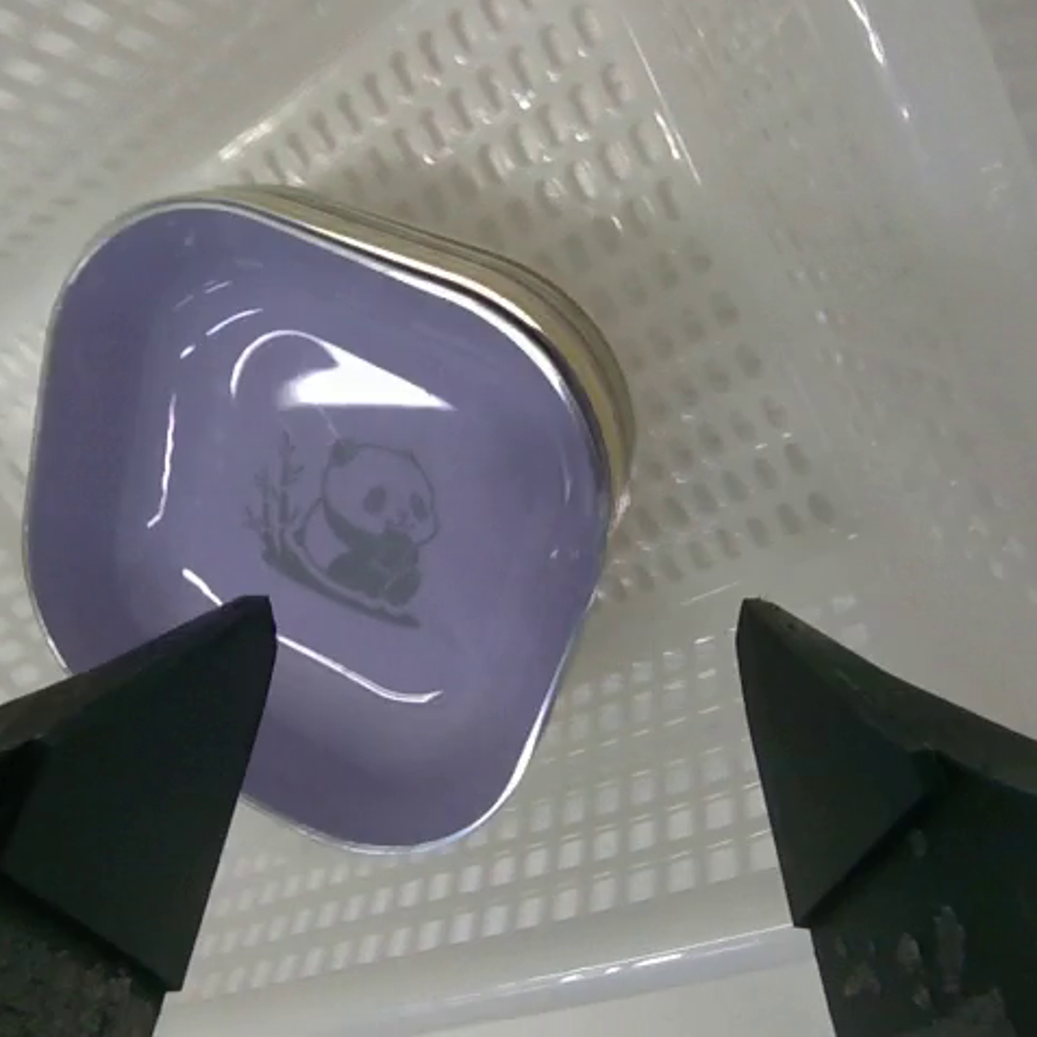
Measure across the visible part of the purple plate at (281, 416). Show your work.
Actual span: about 14.2 cm
Opposite edges: (40, 427), (574, 631)
Span in pixels = sqrt((574 - 40)^2 + (631 - 427)^2) = 572 px
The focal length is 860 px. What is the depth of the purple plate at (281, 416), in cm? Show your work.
Depth = focal length * actual span / span in pixels = 860 * 14.2 / 572 = 21.3 cm
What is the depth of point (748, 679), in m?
0.146
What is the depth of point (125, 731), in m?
0.099
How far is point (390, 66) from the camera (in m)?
0.228
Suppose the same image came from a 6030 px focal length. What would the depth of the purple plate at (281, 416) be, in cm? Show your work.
Depth = focal length * actual span / span in pixels = 6030 * 14.2 / 572 = 149.7 cm
